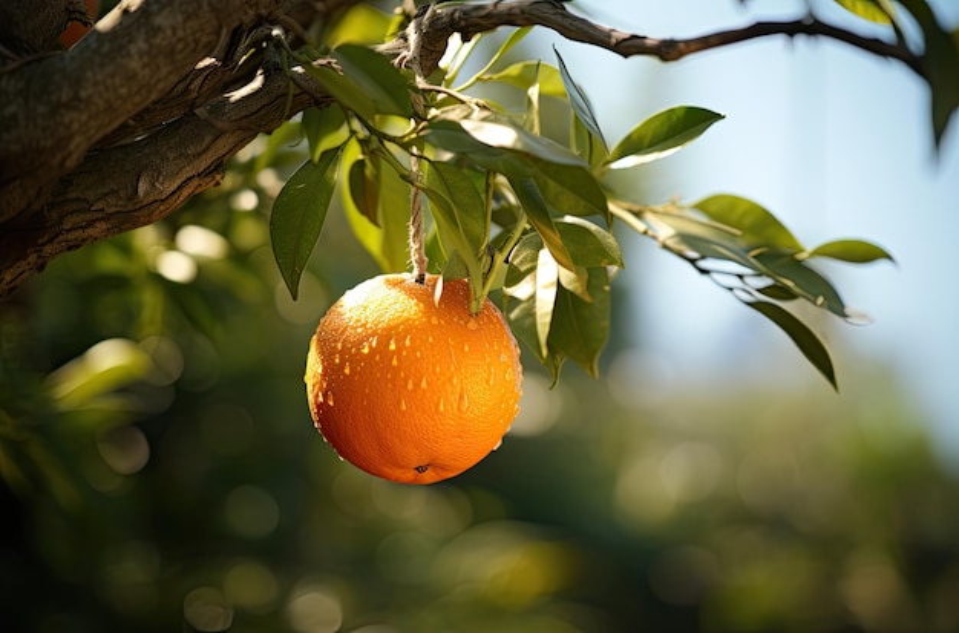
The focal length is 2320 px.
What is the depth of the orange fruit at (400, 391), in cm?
77.5
